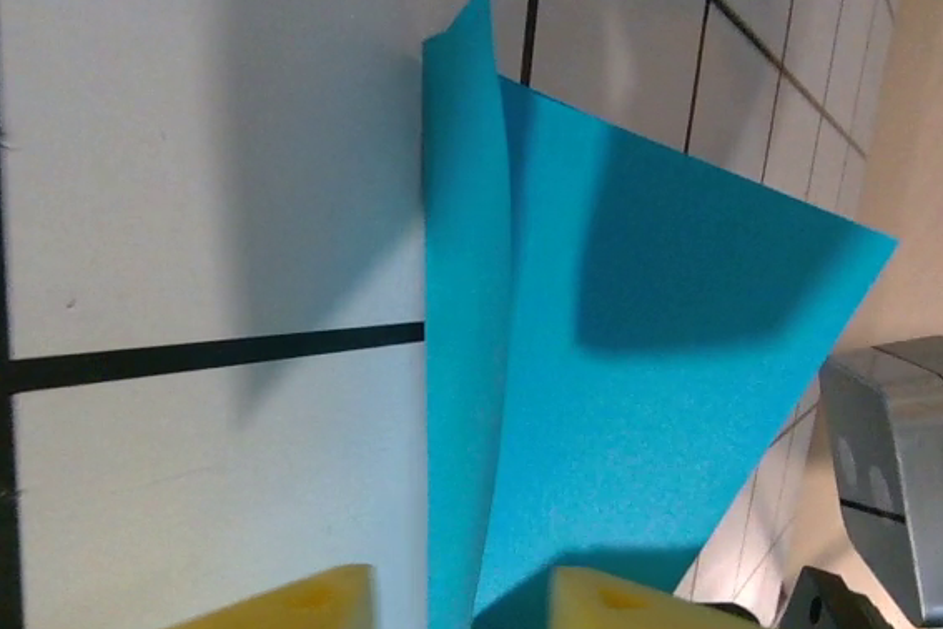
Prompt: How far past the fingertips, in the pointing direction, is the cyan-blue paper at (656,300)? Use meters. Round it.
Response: Still 0.03m.

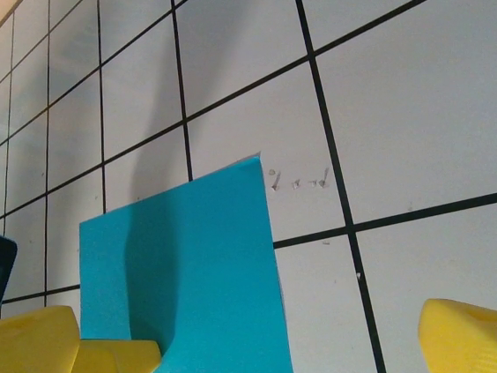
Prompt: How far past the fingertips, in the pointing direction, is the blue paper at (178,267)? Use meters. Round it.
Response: Still 0.12m.

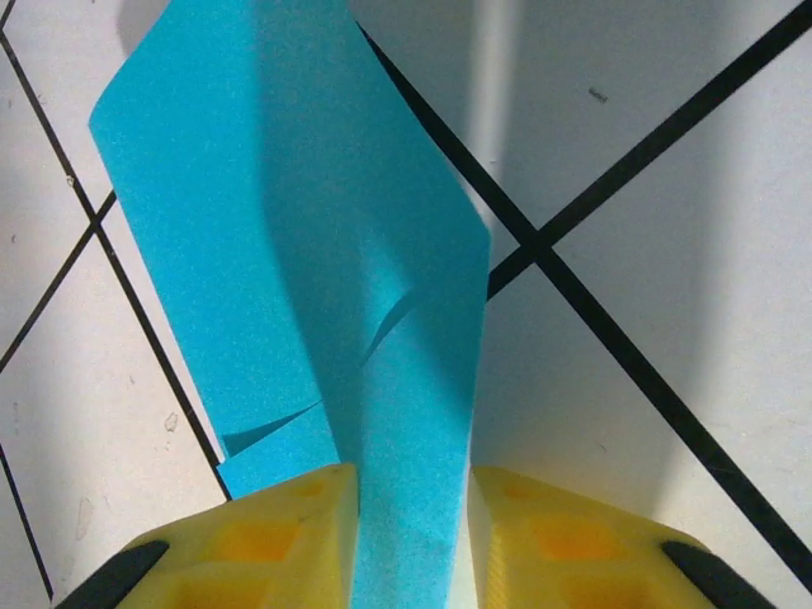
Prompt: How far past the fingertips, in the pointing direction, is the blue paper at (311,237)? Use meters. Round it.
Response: Still 0.04m.

